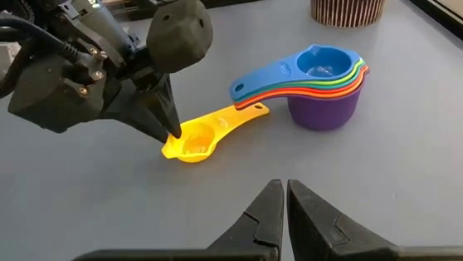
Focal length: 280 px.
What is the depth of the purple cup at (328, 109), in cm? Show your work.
Real size ≈ 6.8 cm
Edge pixels: (291, 116), (356, 104)
Apparent size = sqrt((356 - 291)^2 + (116 - 104)^2) = 66 px
Distance = focal length * real size / apparent size = 280 * 6.8 / 66 = 28.8 cm
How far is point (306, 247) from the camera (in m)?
0.080
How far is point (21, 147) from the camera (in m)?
0.328
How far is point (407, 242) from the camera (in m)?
0.211
